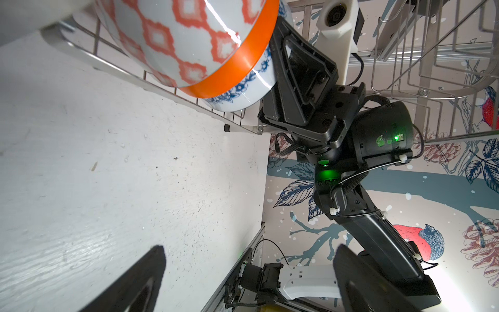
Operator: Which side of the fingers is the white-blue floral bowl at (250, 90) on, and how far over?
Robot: 0.003 m to the right
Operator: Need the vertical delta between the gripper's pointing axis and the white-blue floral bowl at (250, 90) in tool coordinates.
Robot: 0.066 m up
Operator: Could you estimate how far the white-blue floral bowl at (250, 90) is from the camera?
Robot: 0.142 m
